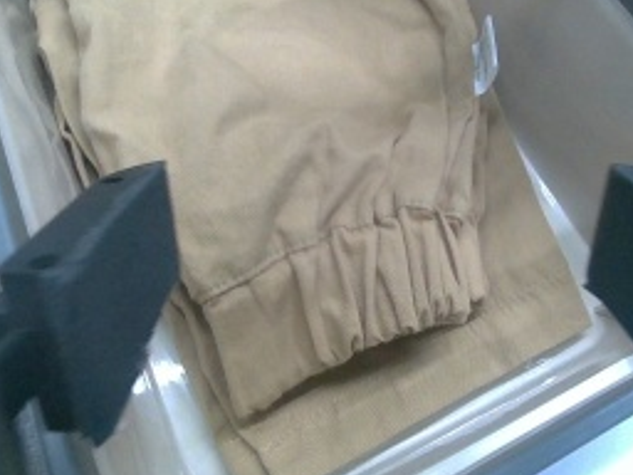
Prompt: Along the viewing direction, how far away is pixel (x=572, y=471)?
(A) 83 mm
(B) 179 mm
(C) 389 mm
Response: B

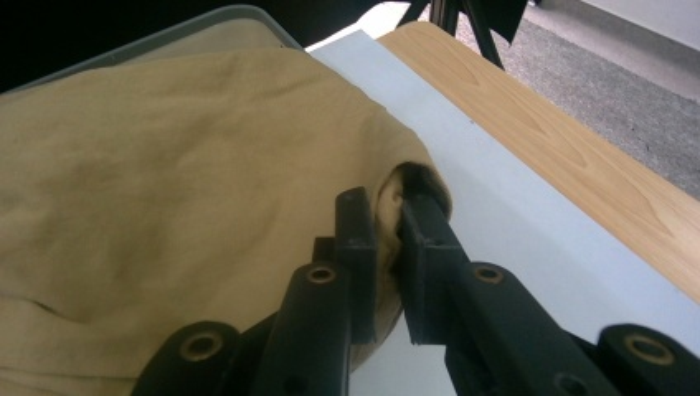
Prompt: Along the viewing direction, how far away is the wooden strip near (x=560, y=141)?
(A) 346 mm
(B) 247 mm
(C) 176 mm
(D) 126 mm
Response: A

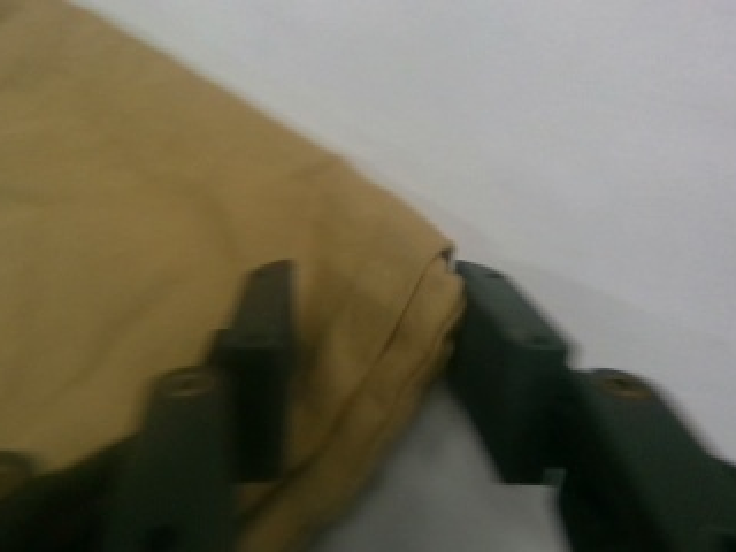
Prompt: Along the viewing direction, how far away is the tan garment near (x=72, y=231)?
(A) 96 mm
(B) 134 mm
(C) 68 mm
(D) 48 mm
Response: A

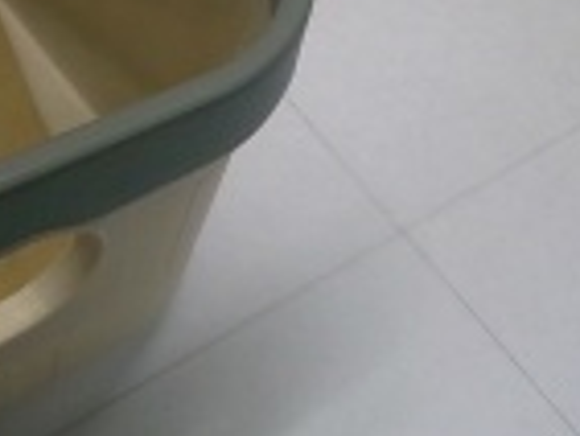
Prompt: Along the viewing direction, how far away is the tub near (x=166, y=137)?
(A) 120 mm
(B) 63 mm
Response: A

